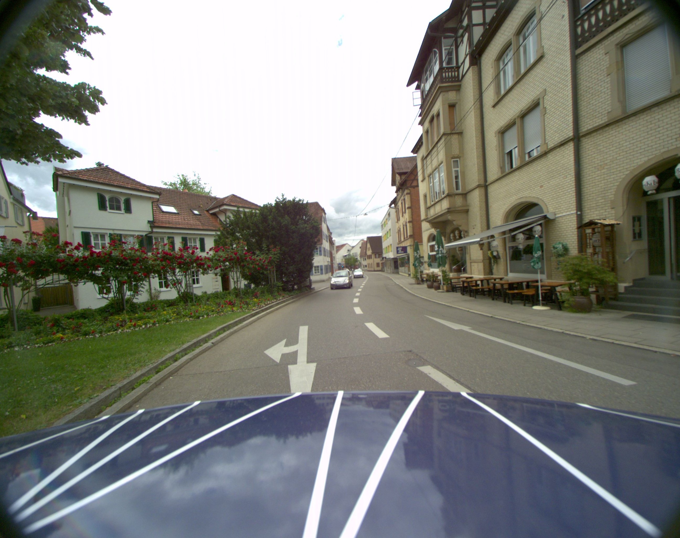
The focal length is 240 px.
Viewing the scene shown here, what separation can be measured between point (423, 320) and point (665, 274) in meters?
6.55

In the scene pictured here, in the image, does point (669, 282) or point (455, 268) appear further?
point (455, 268)

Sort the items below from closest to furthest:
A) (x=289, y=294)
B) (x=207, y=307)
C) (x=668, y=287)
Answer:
(x=668, y=287), (x=207, y=307), (x=289, y=294)

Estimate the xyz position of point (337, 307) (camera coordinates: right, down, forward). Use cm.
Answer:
(-18, 163, 1101)

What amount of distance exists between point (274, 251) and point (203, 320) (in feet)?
21.1

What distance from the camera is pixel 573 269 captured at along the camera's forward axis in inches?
257

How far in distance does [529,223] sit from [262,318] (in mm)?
10366

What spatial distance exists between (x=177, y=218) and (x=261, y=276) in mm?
10369

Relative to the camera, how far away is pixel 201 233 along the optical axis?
1901 cm

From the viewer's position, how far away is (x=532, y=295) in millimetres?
8584

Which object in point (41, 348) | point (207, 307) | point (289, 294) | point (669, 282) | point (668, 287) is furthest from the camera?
point (289, 294)

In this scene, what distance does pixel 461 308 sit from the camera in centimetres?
919

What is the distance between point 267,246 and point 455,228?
1152 centimetres

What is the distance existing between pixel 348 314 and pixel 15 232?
21.8 m

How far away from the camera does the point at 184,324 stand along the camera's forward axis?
7150 millimetres

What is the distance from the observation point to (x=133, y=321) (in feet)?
24.9

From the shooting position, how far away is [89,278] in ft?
25.9

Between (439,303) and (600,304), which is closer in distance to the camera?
(600,304)

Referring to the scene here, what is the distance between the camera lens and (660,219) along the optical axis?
6.89 m

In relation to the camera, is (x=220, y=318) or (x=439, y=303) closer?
(x=220, y=318)

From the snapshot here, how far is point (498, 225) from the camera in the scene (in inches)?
444

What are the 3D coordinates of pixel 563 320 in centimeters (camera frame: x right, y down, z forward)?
(607, 132, 651)

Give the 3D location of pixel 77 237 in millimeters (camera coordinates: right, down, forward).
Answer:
(-15151, -1966, 13703)
